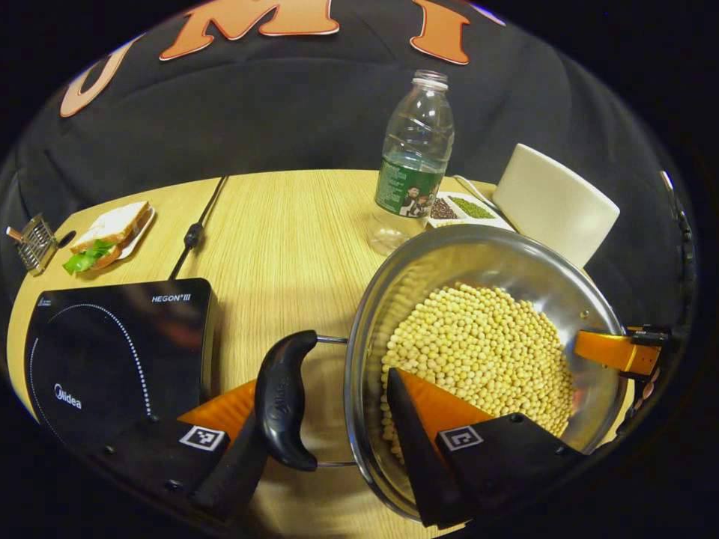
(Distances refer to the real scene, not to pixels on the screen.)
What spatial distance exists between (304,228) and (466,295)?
196 millimetres

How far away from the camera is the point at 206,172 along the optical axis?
0.396m

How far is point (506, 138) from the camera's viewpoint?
1.245ft

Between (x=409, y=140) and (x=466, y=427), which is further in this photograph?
(x=409, y=140)

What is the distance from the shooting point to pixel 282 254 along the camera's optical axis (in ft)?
0.775

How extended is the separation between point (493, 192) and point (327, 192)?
391mm

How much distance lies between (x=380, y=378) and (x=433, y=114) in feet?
0.770

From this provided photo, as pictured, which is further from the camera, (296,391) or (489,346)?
(489,346)

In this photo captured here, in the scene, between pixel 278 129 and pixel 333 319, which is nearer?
pixel 333 319

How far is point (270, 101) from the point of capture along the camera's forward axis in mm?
317

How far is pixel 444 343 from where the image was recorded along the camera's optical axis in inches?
7.00

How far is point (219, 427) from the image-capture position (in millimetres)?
65

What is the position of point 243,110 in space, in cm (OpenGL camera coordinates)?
(-20.4, 34.6, -31.7)

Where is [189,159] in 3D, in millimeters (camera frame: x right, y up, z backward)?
(-350, 270, -360)

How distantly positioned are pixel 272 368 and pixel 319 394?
0.233ft

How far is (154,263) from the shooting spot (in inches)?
7.72

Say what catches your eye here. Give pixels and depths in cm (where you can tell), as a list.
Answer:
- black curved handle (281, 400): 8.4 cm
- pale wooden bench (287, 239): 25.4 cm
- round steel pot (452, 254)
- flat black induction cooktop (115, 352)
- yellow soybeans (481, 359): 17.0 cm

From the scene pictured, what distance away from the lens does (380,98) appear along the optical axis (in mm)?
338
